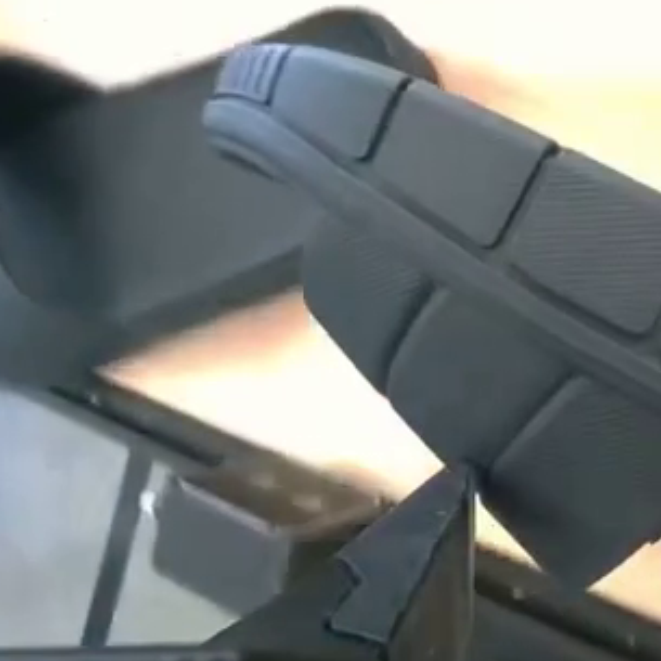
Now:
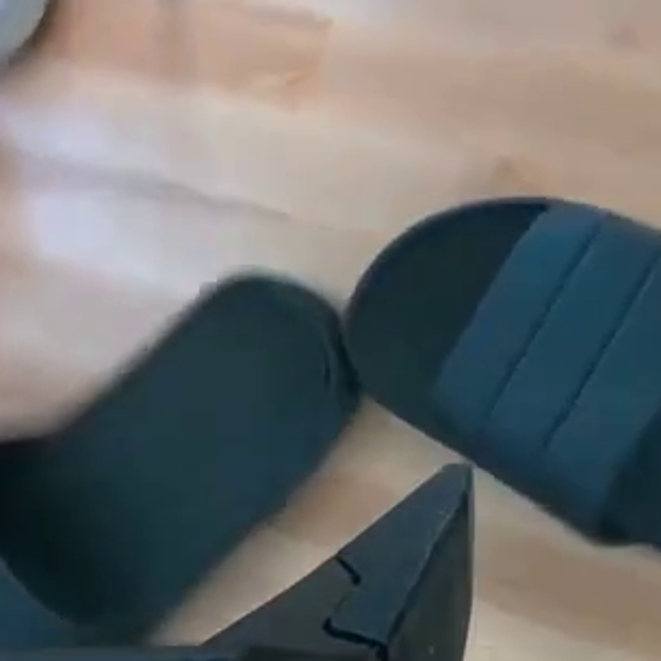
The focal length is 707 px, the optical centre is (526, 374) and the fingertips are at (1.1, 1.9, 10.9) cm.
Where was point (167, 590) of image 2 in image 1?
[151, 320]
